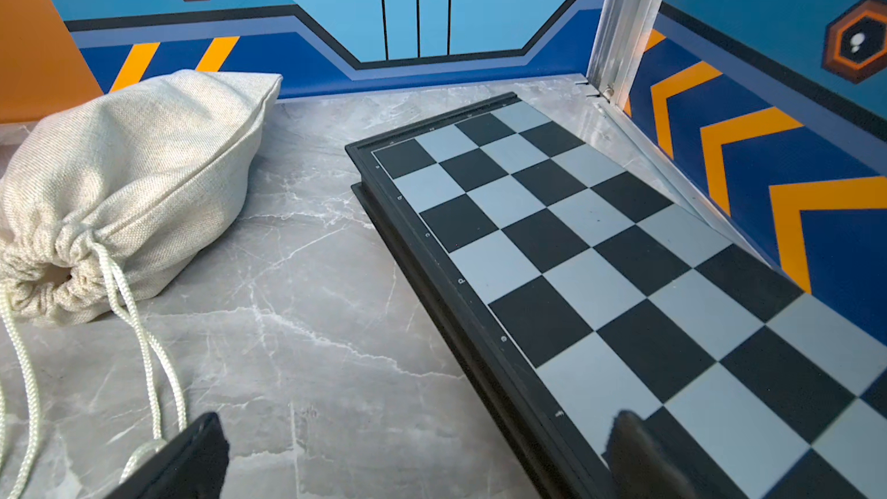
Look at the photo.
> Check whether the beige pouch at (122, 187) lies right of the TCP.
no
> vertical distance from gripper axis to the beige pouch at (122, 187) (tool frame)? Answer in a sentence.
Measured in the wrist cam image, the beige pouch at (122, 187)'s vertical distance from the end effector's aim line is 0.5 centimetres up.
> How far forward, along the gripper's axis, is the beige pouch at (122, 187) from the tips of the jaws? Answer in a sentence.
The forward offset of the beige pouch at (122, 187) from the gripper's fingertips along the tool axis is 13.1 centimetres.
